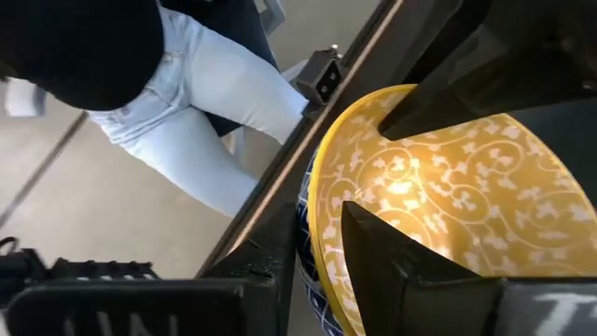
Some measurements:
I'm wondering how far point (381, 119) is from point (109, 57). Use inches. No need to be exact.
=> Around 25 inches.
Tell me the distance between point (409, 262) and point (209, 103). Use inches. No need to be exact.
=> I get 29 inches.
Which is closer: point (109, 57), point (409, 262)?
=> Point (409, 262) is closer.
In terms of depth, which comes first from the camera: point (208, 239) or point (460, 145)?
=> Point (460, 145) is closest.
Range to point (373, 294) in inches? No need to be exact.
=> 3 inches or so.
